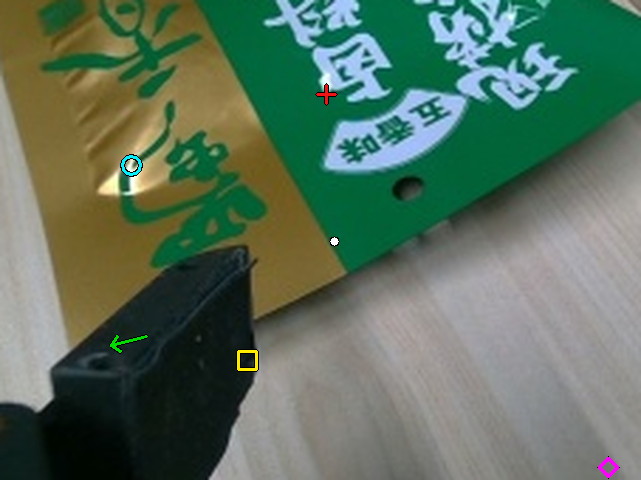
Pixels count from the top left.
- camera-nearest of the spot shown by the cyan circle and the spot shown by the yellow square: The spot shown by the yellow square
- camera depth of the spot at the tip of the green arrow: 7 cm
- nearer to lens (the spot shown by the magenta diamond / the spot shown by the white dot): The spot shown by the magenta diamond
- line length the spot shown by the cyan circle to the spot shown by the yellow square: 10 cm
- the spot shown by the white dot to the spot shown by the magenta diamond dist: 8 cm
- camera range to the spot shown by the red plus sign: 17 cm
